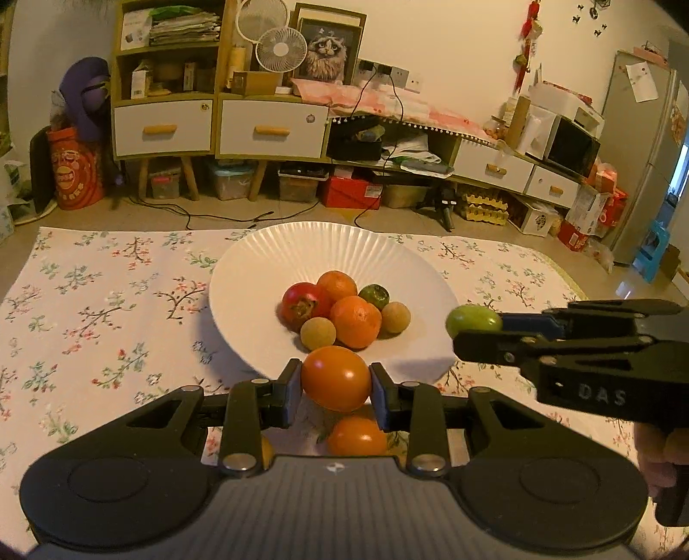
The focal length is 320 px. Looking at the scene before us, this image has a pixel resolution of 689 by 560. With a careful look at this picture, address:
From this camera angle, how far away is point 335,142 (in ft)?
3.464

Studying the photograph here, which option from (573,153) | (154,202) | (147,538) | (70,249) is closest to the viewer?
(147,538)

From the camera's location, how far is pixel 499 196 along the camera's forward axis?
55.31 inches

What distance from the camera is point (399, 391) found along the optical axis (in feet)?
0.358

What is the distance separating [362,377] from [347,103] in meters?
1.085

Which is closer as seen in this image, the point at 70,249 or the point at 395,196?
the point at 70,249

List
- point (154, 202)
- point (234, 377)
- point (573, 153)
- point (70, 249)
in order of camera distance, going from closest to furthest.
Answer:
1. point (234, 377)
2. point (70, 249)
3. point (154, 202)
4. point (573, 153)

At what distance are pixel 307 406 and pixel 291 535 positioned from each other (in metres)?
0.184

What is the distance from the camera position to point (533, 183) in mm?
1313

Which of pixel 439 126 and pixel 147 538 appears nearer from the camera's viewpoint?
pixel 147 538

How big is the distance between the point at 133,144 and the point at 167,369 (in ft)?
3.413

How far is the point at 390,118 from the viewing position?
102.7 cm

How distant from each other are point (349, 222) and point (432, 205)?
431 mm

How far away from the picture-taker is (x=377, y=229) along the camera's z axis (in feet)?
3.778

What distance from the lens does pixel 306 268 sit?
1.018 feet

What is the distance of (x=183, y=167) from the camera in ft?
3.349

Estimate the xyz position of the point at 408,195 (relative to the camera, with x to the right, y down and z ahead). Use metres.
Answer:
(0.311, -0.420, 1.295)

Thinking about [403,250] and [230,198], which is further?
[230,198]

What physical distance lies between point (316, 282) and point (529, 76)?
177.5 cm

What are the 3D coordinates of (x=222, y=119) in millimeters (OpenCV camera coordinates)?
(-374, -582, 909)

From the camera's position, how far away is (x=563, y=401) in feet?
0.327

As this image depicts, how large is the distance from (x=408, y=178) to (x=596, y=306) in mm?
1187

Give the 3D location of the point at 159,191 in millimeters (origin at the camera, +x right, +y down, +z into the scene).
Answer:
(-671, -396, 1048)
